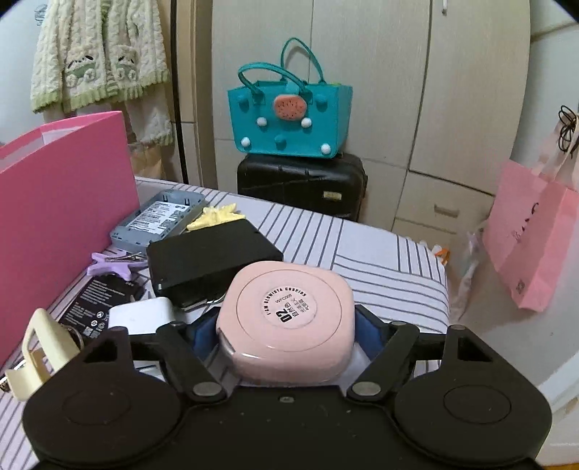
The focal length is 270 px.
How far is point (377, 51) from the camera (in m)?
0.592
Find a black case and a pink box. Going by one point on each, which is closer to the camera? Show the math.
Black case: at (318, 185), depth ≈ 68.9 cm
Pink box: at (67, 180), depth ≈ 14.9 cm
Compare the depths: 14.9 < 68.9
Closer to the camera: pink box
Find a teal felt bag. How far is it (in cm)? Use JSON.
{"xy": [290, 116], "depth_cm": 62.2}
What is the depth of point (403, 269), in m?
0.207
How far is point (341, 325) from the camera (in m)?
0.113
